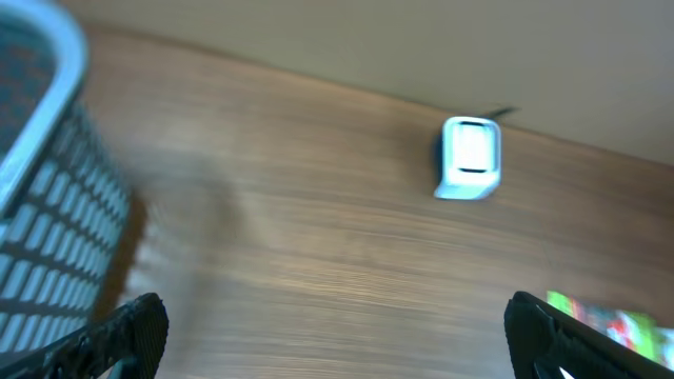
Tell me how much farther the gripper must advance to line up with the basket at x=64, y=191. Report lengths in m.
0.181
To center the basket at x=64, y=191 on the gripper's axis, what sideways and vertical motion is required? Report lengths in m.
left: 0.227, then down: 0.052
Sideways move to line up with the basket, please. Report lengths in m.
left: 0.227
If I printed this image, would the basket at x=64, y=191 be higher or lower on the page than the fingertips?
higher
